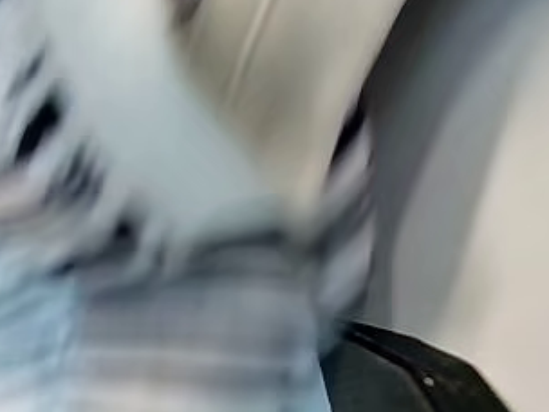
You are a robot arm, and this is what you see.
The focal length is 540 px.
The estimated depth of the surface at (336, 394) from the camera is 85 mm.
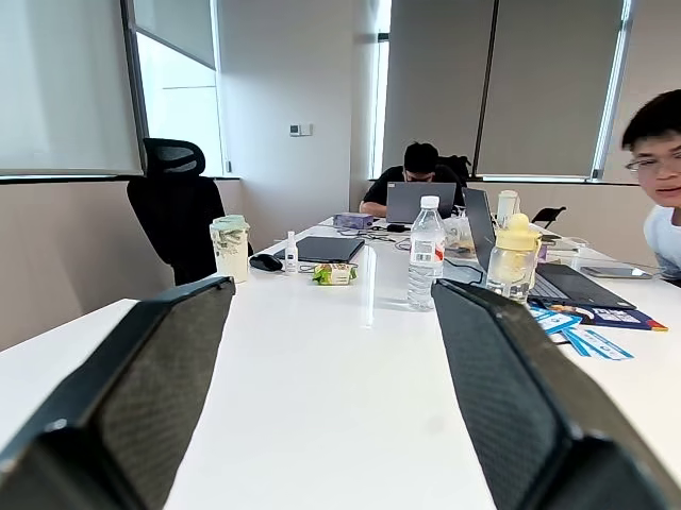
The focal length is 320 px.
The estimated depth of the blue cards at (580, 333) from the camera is 549 mm.
